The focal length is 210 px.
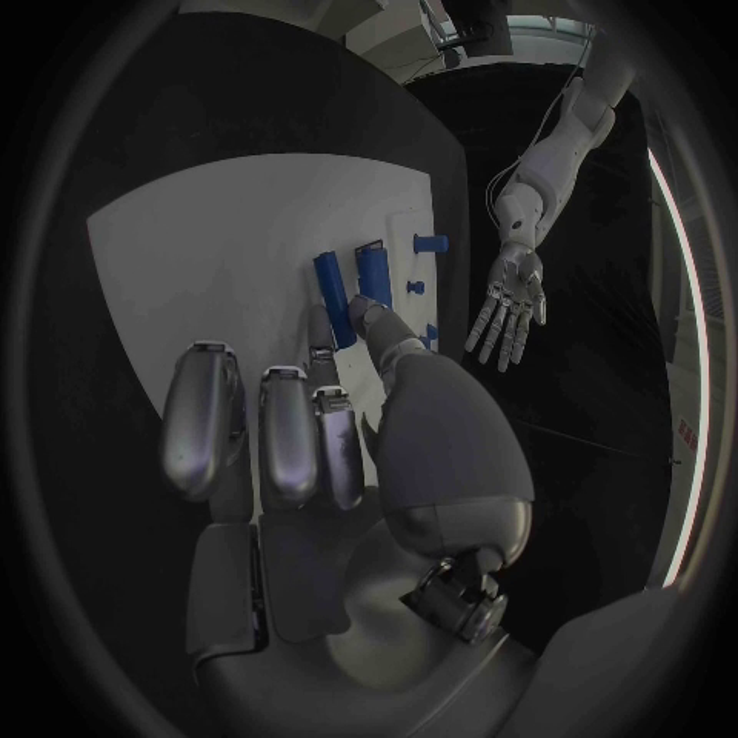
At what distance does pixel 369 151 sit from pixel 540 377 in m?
0.857

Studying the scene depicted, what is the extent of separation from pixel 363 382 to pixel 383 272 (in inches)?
3.79

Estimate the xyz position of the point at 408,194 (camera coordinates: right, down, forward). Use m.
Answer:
(0.062, -0.195, 0.247)

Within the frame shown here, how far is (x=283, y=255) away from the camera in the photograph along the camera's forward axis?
0.132 meters

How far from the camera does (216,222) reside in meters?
0.091

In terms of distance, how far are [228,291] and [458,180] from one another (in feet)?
2.047

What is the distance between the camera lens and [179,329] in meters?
0.086

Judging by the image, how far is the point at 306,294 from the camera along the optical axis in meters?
0.153

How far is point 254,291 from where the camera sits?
0.120m

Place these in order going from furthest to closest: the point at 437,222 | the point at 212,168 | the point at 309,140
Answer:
the point at 437,222
the point at 309,140
the point at 212,168

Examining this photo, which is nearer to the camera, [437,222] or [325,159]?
[325,159]

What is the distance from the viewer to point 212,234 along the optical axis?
9.2cm

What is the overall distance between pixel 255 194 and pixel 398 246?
181 mm

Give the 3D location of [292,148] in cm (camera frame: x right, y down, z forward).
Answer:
(-5.4, -13.4, 11.8)

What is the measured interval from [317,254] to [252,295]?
0.199ft

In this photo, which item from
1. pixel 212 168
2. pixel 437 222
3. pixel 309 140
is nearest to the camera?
pixel 212 168

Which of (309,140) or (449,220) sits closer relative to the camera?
(309,140)

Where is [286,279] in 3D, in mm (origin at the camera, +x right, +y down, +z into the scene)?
(-55, -51, 137)

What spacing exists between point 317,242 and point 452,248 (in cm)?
42.4

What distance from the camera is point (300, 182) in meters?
0.129

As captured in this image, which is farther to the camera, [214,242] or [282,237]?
[282,237]

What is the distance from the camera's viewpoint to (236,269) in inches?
4.22

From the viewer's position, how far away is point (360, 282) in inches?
6.75
